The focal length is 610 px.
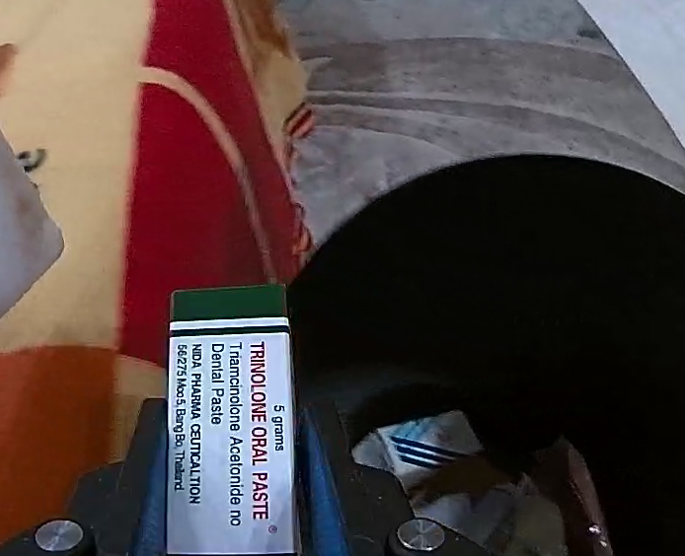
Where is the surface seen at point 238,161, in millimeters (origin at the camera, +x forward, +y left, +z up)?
(305, 52, 60)

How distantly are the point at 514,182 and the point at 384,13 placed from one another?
38.00 inches

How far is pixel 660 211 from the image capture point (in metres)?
0.214

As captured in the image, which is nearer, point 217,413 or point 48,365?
point 217,413

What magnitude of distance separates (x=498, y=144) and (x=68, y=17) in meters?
0.700

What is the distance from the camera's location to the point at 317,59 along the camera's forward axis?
100.5cm

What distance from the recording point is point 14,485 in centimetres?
15.0

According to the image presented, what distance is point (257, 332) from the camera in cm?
11.6

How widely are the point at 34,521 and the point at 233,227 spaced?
6.47 inches

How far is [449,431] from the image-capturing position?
342mm

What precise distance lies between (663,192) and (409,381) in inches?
6.16

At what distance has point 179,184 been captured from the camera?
0.229 metres

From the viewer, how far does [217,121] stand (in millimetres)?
282

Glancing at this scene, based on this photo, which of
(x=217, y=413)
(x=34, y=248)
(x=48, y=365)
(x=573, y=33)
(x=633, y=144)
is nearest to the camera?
(x=217, y=413)

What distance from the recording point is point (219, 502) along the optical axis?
0.327 ft

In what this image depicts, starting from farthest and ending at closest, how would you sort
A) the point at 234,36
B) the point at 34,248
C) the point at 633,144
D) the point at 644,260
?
1. the point at 633,144
2. the point at 234,36
3. the point at 644,260
4. the point at 34,248

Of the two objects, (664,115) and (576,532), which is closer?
(576,532)

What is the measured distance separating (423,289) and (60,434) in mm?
158

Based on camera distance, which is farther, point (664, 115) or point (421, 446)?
point (664, 115)

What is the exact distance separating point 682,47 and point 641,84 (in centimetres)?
19.5

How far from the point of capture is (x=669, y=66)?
0.972 m

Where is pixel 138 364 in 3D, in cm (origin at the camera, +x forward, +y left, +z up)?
(17.5, 6.1, -2.6)

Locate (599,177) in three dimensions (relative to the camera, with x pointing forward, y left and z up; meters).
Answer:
(0.220, -0.101, 0.037)
